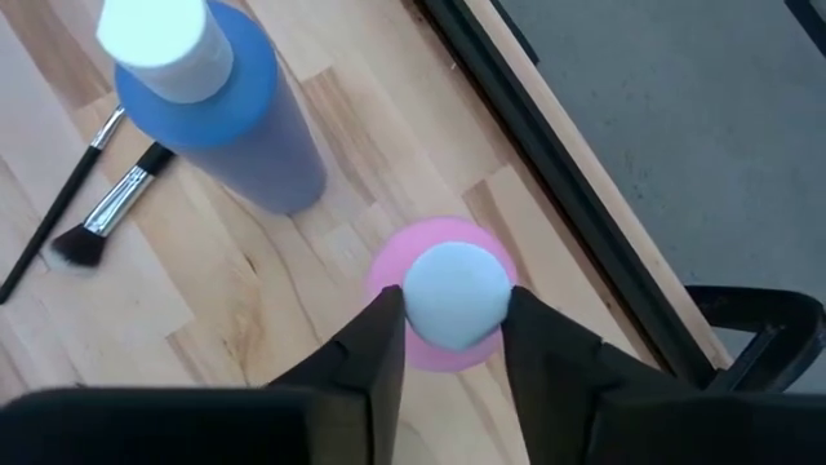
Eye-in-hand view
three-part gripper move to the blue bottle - Left by 7 cm / up by 5 cm / forward by 3 cm
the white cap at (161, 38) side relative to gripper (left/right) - Left
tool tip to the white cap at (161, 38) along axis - 2 cm
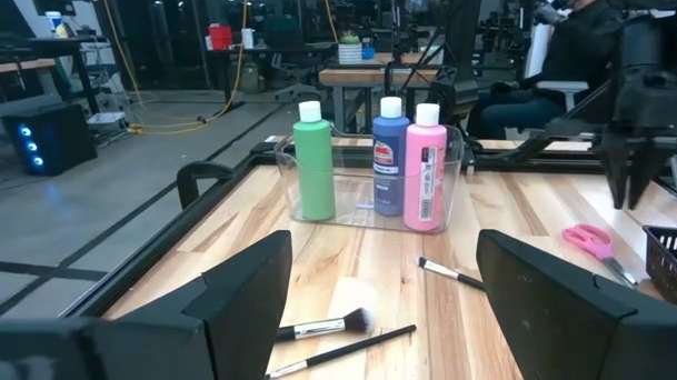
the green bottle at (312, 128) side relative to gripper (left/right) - Left
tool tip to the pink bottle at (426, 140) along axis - 32 cm
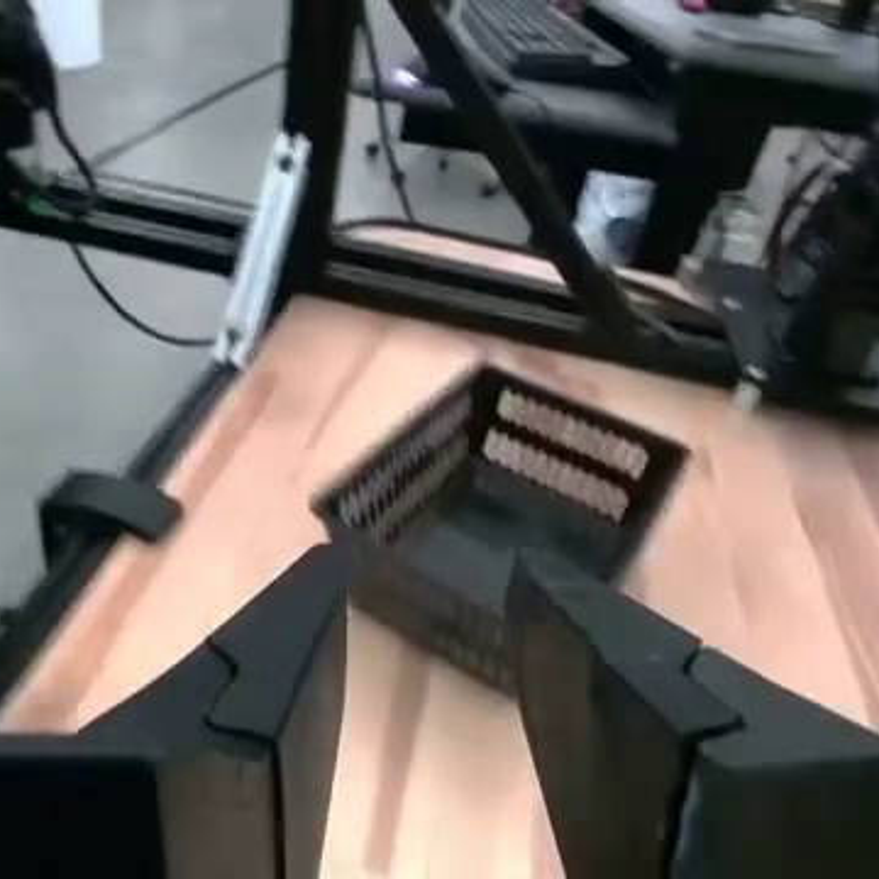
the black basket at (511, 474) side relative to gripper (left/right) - Right
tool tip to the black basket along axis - 29 cm
